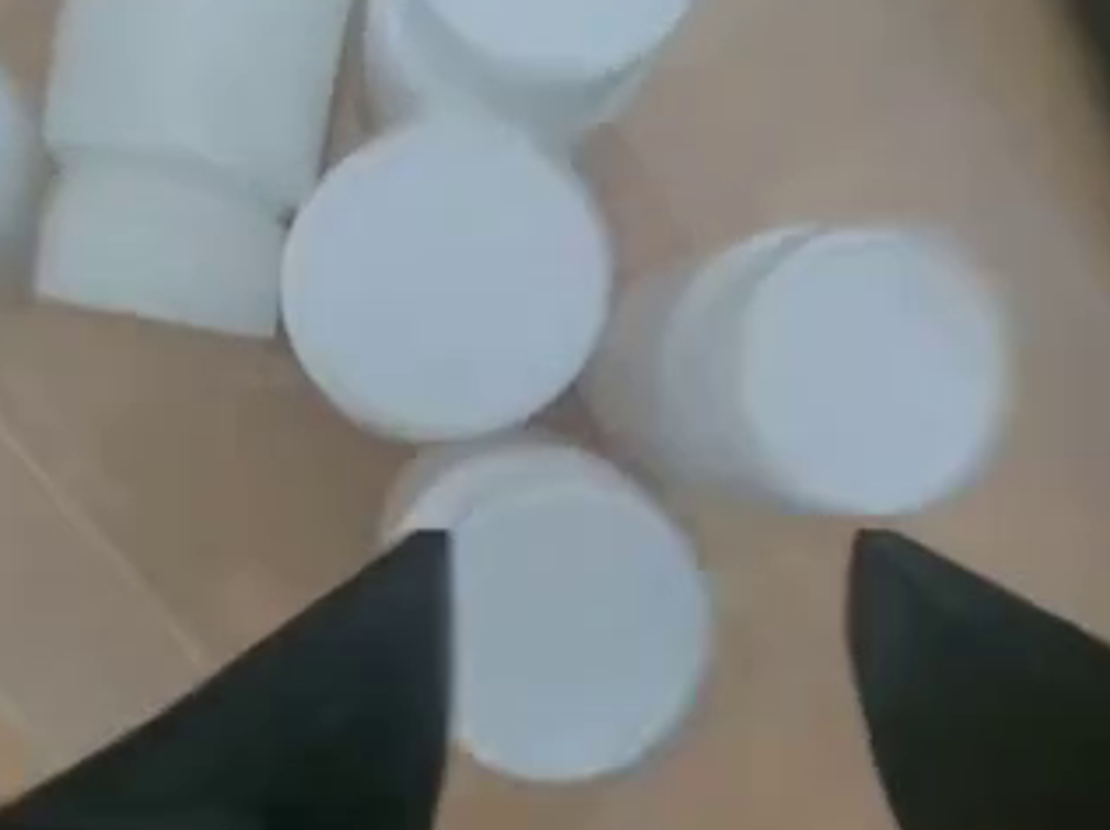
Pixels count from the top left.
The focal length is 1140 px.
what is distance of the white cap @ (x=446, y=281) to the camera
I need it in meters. 0.131
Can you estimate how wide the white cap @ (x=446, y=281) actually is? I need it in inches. 1.5
